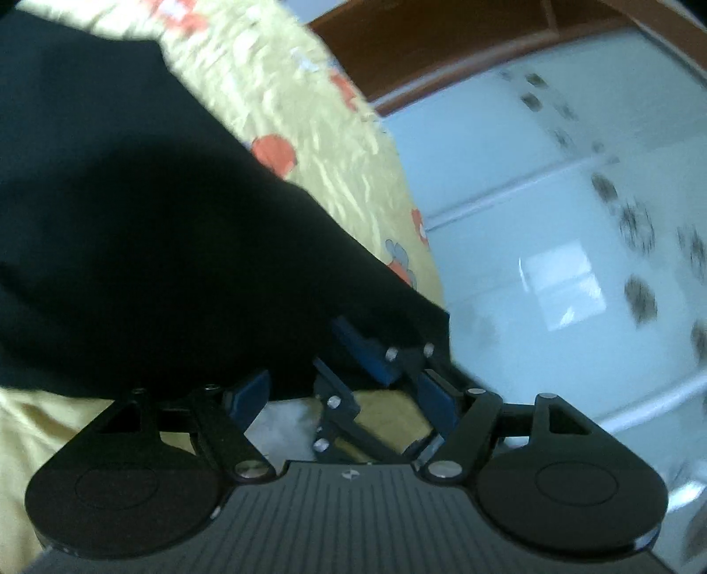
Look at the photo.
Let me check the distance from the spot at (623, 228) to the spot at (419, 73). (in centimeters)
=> My estimate is 217.4 cm.
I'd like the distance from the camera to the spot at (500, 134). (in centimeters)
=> Roughly 105.3 cm from the viewpoint.
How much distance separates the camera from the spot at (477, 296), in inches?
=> It's roughly 35.2 in from the lens.
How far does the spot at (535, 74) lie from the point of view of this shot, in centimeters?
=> About 104.6 cm.
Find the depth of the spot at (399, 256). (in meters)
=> The camera is 0.482 m from the spot at (399, 256).
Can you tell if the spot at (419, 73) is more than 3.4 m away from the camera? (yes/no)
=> No.
